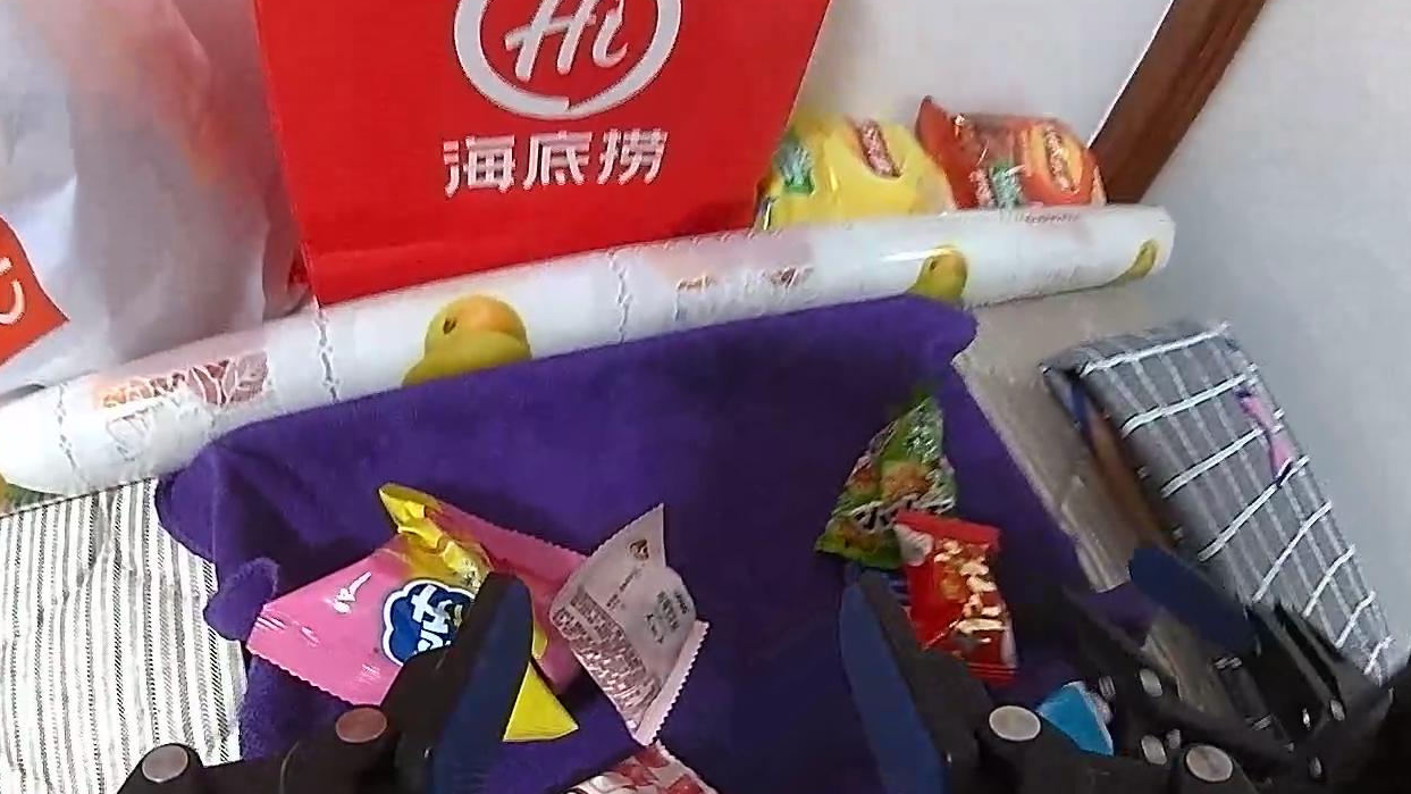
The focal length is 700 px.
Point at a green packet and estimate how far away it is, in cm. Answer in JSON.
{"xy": [903, 470], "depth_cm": 27.6}
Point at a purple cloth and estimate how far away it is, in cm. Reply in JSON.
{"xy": [745, 424], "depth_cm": 32.1}
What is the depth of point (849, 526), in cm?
28.6
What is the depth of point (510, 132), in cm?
25.7
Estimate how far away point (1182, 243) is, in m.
0.561
